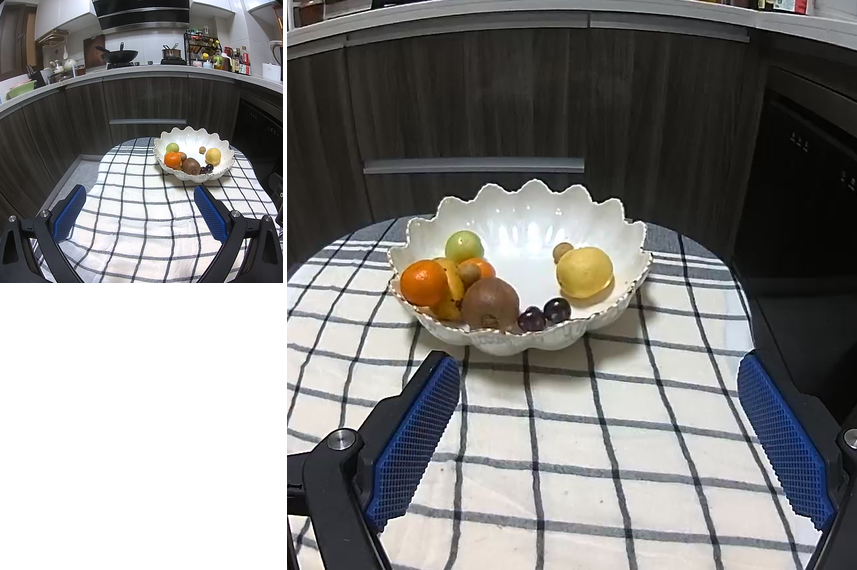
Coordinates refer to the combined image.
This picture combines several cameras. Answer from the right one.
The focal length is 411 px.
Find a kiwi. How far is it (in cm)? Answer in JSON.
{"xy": [491, 303], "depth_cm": 37.2}
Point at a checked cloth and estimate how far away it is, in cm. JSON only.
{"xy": [592, 450], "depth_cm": 29.9}
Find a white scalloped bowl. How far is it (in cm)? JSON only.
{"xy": [526, 210], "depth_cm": 54.3}
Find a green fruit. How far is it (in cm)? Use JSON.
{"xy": [464, 245], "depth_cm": 45.9}
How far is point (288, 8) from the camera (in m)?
0.98
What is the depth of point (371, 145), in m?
0.92
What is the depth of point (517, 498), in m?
0.26
